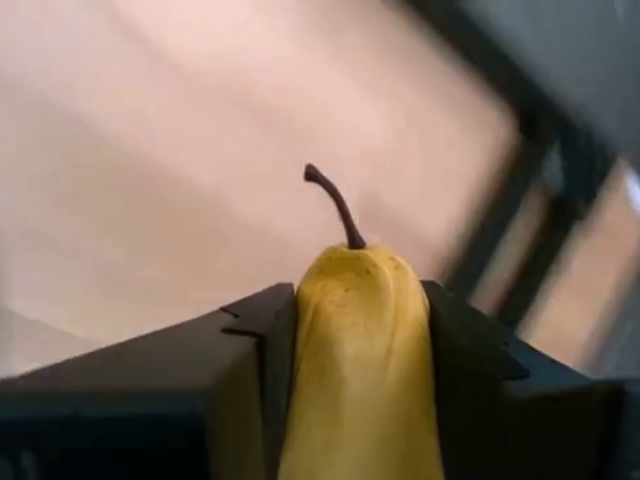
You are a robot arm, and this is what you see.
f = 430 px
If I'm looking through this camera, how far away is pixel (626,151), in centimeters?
36.1 centimeters.

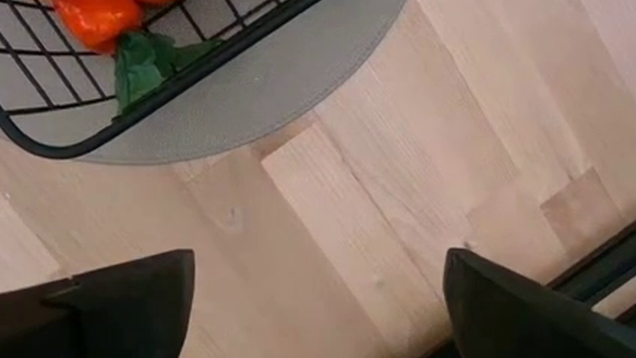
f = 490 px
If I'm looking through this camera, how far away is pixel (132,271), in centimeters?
8.7 centimeters.

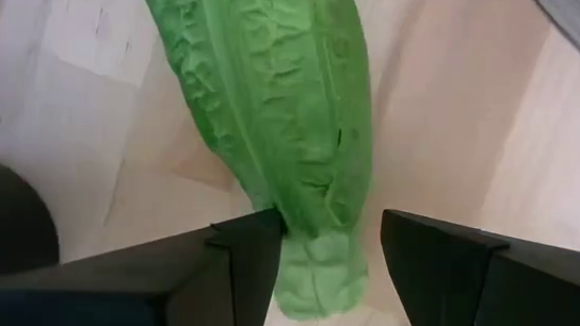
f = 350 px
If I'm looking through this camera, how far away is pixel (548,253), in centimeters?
5.9 centimeters.

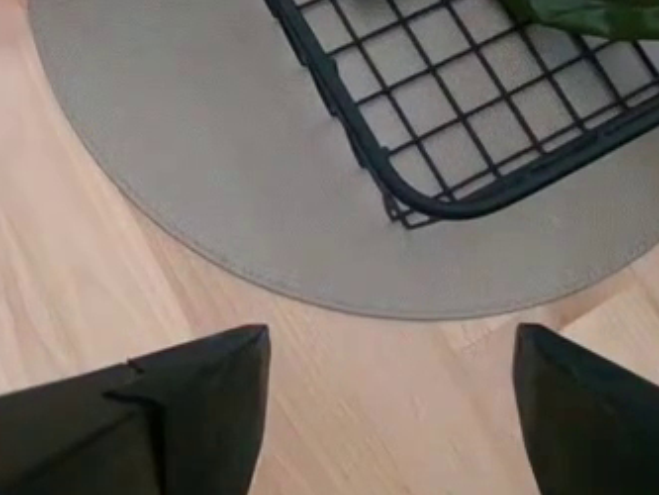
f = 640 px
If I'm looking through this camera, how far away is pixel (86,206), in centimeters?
28.7 centimeters.

